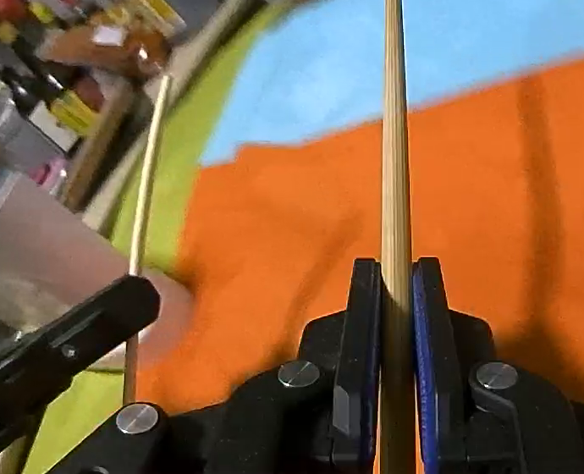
[request] Any idea how far pixel [407, 410] is from pixel [49, 40]?
A. 90.2 centimetres
B. 131.8 centimetres
[reply] A
[request] Is pixel [49, 40] nearer to the point the photo was taken from than pixel [580, 144]?
A. No
B. Yes
[reply] A
[request] How do pixel [134, 279] and pixel [483, 36] compare, which is closer to the camera?
A. pixel [134, 279]
B. pixel [483, 36]
[reply] A
